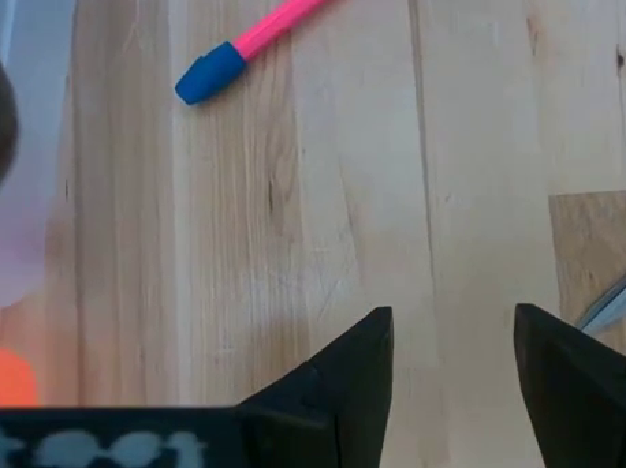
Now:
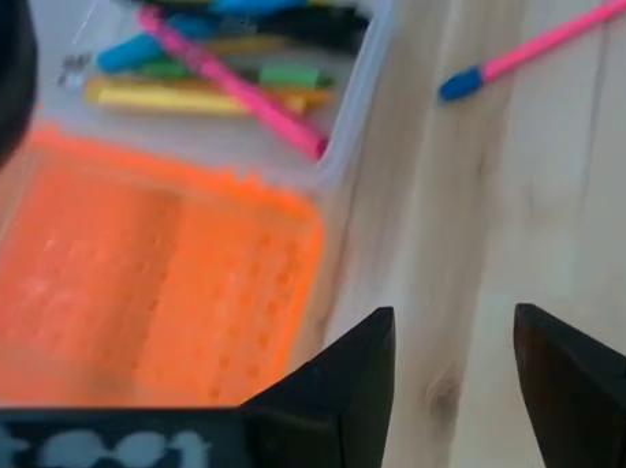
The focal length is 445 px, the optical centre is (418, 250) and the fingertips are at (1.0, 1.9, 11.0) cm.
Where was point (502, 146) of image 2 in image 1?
[296, 155]
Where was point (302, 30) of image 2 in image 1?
out of view
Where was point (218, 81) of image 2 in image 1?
out of view
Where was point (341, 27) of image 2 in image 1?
out of view
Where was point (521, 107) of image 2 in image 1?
[312, 90]
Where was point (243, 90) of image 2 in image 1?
out of view
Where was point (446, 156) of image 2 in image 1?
[214, 186]
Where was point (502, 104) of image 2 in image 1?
[282, 90]
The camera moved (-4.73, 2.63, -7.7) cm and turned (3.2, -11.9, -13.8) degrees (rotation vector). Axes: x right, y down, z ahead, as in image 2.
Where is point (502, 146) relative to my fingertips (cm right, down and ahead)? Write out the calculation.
Match in image 1: (296, 155)
Lens distortion: small
Without the rotation = (296, 155) rotated by (-3.2, 11.9, 13.8) degrees = (413, 169)
Parallax in x = 413 - 502 = -89 px
Pixels from centre = 413 - 418 = -5 px
Depth = (focal length · move right - pixels from centre · move ahead) / parallax = (445 · (-4.73) - (-5) · (-7.7)) / (-89) = (-2104.85 - 38.5) / (-89) = -2143.35 / (-89) = 24.1 cm
Right of the camera = (x - centre x) · depth / focal length = (502 - 418) · 24.1 / 445 = 4.5 cm
Down from the camera = (y - centre y) · depth / focal length = (146 - 250) · 24.1 / 445 = -5.6 cm
Offset = (right, down, depth) - fingertips = (4.5, -5.6, 24.1) - (1.0, 1.9, 11.0) = (3.5, -7.5, 13.1) cm
Between the fingers? no
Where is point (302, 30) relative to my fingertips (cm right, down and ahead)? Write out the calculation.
Match in image 1: out of view, so can't triangulate
Depth ≈ 25.4 cm
Right of the camera ≈ -6.7 cm
Down from the camera ≈ -12.7 cm
Offset = (right, down, depth) - fingertips = (-6.7, -12.7, 25.4) - (1.0, 1.9, 11.0) = (-7.7, -14.6, 14.4) cm
Between the fingers? no
